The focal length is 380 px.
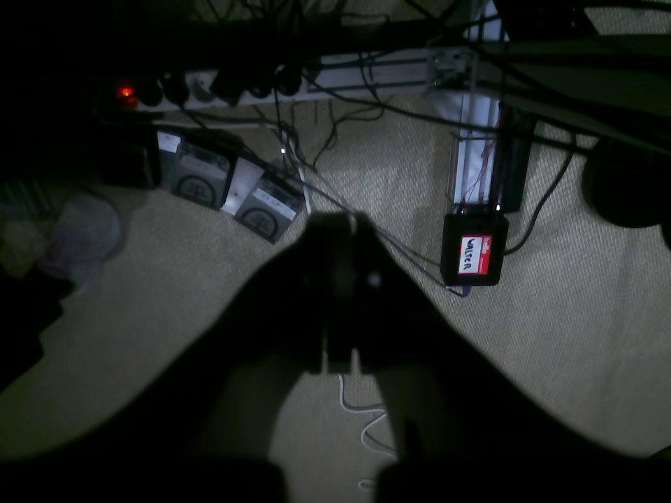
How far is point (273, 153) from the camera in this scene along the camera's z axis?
0.68 metres

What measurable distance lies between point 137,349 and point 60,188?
16.26 inches

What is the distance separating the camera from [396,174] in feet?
2.25

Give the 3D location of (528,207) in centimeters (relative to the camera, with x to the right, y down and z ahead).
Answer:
(36.8, -8.3, 72.2)

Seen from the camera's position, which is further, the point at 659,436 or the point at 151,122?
the point at 659,436

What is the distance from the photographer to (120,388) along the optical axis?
97.7 cm

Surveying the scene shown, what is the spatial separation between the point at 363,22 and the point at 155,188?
17.85 inches

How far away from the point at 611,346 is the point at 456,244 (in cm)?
52.5

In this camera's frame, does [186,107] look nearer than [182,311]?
Yes

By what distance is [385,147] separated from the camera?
2.192 ft

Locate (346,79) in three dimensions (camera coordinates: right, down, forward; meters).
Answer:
(0.016, -0.249, 0.550)

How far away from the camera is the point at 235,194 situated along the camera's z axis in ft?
2.26

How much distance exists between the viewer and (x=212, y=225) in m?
0.74

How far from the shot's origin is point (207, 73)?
536 mm

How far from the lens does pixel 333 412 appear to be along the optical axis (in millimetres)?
930

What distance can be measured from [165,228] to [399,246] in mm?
463

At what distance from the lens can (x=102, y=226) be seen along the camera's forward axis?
719 mm

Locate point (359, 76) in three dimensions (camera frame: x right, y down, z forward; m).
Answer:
(0.035, -0.252, 0.549)

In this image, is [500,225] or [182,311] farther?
[182,311]

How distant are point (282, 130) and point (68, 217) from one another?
1.393 ft

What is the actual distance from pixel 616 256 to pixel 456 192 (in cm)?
39.2
